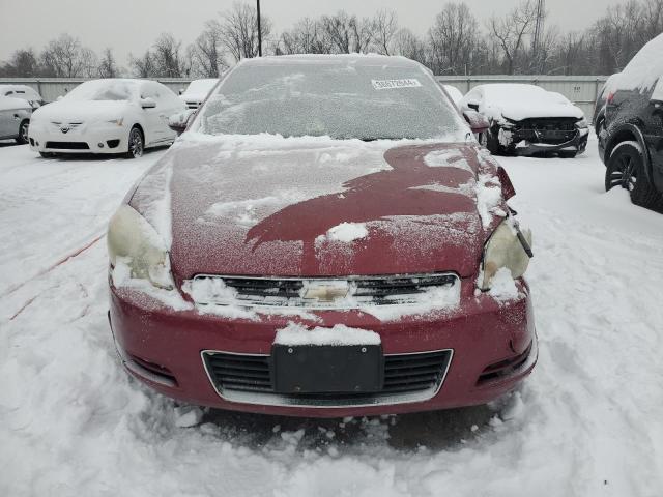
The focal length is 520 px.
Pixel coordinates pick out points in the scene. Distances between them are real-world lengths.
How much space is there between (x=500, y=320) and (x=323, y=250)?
2.07 feet

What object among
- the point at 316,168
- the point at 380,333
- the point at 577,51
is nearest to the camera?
the point at 380,333

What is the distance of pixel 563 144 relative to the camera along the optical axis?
9.08 meters

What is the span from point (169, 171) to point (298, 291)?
102cm

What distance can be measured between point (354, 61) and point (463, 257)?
6.82ft

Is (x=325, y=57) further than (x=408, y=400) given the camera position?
Yes

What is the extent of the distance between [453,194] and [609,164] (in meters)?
4.21

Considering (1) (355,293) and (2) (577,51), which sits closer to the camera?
(1) (355,293)

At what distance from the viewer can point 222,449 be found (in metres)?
1.91

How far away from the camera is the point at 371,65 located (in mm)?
3355

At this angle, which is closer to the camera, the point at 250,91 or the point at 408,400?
the point at 408,400

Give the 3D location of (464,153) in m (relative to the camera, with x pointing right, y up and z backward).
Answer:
(0.63, 0.45, -2.48)

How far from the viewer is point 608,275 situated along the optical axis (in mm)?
3451

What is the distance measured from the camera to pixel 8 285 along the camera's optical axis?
10.8 ft

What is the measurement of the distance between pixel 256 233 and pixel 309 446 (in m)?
0.81

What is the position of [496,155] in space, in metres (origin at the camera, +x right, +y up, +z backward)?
(3.01, 1.69, -9.55)

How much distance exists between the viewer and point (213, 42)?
57.4m

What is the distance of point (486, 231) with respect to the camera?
1.84m

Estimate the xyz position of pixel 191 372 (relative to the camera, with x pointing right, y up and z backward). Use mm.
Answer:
(-462, -408, -1727)

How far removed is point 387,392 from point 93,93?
9.21m

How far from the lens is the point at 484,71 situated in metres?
53.6

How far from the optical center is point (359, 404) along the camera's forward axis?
1.70 metres

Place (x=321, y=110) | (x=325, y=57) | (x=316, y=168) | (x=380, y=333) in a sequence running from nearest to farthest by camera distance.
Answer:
(x=380, y=333)
(x=316, y=168)
(x=321, y=110)
(x=325, y=57)
